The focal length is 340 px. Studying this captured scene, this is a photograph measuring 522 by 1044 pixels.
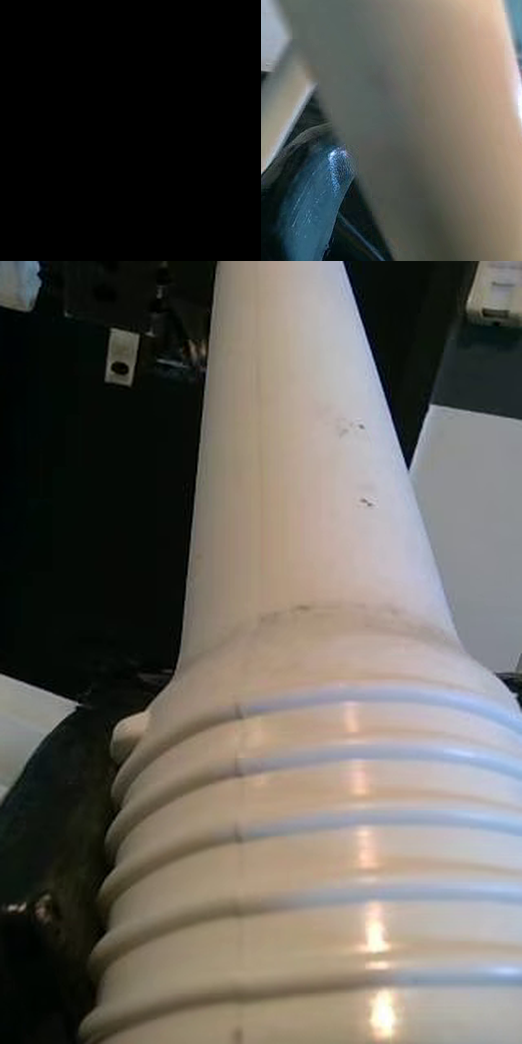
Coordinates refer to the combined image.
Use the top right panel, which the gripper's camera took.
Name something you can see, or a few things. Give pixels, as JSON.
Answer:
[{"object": "leg", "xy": [408, 72]}]

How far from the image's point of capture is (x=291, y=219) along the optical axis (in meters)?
0.07

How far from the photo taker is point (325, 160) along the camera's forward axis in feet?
0.25

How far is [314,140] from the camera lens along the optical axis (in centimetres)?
8.0

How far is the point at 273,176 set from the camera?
0.07 m

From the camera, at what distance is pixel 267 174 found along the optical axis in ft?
0.24
